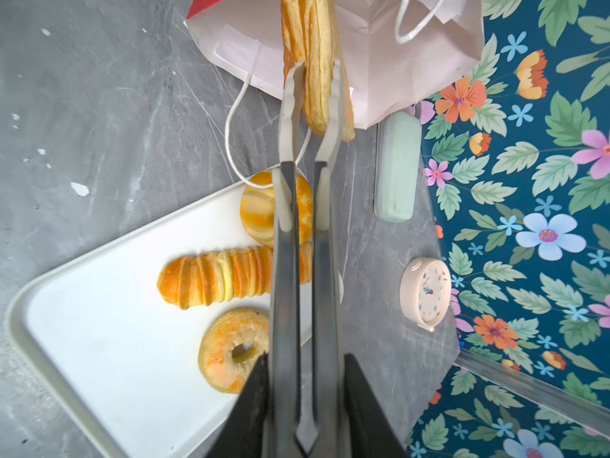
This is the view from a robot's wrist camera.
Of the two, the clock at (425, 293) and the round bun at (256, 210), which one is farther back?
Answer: clock
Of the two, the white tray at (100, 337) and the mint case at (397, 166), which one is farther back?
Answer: mint case
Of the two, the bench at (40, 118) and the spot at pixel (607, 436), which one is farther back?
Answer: spot at pixel (607, 436)
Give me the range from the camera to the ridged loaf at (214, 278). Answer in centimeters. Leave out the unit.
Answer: 26.3
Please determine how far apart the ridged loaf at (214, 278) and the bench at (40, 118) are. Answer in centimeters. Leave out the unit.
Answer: 18.9
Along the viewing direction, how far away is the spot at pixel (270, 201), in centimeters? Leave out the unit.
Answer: 26.8
